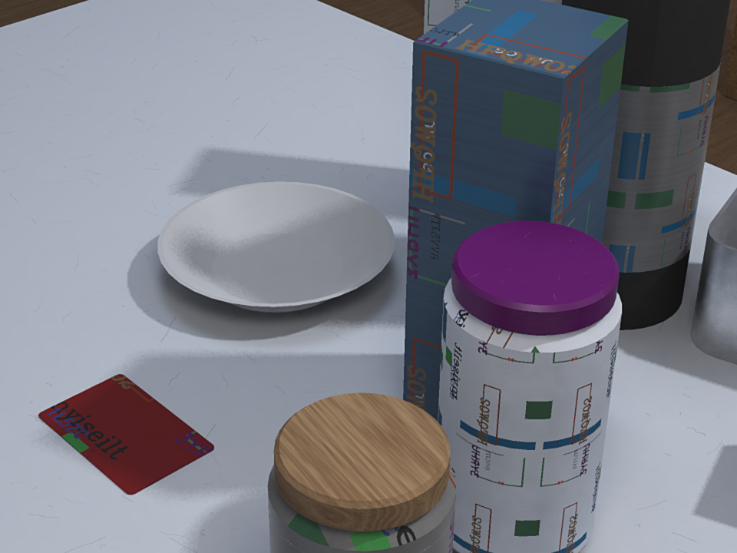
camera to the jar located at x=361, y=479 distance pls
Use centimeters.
Around 50.9 cm.
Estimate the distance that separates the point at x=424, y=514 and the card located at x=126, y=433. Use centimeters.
Around 25.1 cm.
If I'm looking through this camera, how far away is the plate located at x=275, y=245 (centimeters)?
Around 86.9 cm.
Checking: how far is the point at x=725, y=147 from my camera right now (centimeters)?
Around 259.5 cm.
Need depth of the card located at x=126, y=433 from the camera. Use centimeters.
Around 71.9 cm.
